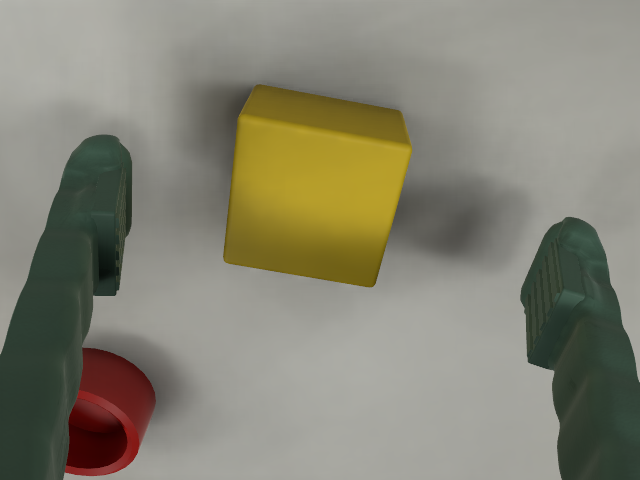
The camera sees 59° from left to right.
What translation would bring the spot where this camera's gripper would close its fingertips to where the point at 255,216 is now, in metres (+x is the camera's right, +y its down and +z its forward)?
(-0.025, -0.001, -0.007)

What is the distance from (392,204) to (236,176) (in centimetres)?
4.6

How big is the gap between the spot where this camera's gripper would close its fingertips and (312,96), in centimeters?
4.2

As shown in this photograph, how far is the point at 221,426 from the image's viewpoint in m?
0.267

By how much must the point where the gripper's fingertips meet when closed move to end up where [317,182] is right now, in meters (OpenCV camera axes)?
(-0.006, -0.011, -0.013)

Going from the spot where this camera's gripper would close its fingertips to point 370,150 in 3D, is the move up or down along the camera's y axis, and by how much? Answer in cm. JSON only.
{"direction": "up", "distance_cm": 1.9}

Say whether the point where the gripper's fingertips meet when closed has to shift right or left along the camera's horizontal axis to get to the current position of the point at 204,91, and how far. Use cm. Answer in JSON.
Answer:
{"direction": "left", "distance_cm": 4.4}

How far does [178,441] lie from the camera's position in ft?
0.897

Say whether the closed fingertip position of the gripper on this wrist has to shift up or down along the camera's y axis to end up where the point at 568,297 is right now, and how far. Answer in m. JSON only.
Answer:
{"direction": "down", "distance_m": 0.020}

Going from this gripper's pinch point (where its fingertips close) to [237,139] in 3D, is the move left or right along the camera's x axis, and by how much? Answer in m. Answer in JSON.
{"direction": "left", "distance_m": 0.028}

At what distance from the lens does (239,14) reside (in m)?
0.174

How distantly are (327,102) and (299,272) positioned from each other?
55 mm

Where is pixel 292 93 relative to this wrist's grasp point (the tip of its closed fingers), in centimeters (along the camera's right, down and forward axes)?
(-1.4, -4.1, 0.4)

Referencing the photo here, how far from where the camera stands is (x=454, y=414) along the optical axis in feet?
0.843

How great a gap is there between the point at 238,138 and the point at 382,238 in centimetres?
5.2

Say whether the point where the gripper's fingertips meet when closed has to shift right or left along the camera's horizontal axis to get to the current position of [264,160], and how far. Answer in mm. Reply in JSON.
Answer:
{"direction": "left", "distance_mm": 21}

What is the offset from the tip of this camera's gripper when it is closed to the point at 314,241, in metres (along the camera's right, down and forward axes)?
(-0.007, 0.006, -0.003)

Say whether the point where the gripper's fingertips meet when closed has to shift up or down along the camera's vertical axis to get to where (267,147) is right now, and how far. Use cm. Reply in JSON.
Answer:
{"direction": "up", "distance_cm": 2.0}

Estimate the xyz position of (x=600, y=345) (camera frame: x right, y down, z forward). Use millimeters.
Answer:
(62, 23, 125)

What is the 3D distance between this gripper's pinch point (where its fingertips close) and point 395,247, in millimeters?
45
